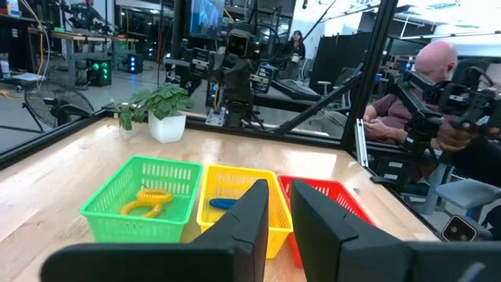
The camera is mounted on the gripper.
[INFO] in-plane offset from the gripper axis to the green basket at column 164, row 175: left: 15.2 centimeters / down: 13.0 centimeters
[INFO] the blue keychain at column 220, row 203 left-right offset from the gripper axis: left: 6.1 centimeters
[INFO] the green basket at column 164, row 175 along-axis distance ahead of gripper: 26.5 centimeters
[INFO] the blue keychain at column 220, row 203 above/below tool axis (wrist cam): down: 16.5 centimeters
